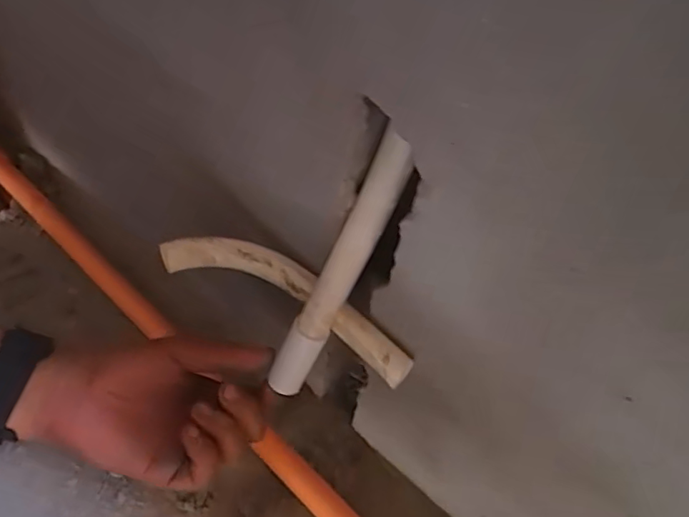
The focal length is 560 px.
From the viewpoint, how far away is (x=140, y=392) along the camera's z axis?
0.35m

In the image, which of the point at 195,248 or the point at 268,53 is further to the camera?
the point at 195,248

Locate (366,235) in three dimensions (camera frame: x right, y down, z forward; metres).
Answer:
(0.011, -0.012, 0.289)

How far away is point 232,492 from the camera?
48.6 centimetres

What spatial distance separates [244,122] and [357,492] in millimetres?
361

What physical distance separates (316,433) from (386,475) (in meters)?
0.07

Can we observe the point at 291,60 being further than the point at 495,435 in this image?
No

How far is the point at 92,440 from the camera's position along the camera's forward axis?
1.119ft

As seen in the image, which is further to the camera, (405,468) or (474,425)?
(405,468)

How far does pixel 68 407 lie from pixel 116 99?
9.08 inches

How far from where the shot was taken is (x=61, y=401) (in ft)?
1.12

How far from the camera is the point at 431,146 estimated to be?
0.23m

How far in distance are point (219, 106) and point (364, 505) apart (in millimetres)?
375

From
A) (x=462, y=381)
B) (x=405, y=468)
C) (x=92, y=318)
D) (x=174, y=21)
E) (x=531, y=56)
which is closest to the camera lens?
(x=531, y=56)

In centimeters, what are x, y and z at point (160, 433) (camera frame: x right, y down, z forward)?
(-11.6, 11.0, 35.0)

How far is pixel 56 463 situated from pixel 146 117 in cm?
31.7

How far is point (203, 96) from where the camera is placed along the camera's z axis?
0.31 meters

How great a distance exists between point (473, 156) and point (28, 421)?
0.30m

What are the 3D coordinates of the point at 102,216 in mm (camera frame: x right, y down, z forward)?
(-275, -48, 633)

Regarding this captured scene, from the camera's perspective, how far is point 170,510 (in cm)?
47.6

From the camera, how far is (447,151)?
0.23 metres

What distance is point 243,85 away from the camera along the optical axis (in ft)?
0.91

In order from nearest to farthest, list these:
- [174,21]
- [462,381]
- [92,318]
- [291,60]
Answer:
1. [291,60]
2. [174,21]
3. [462,381]
4. [92,318]
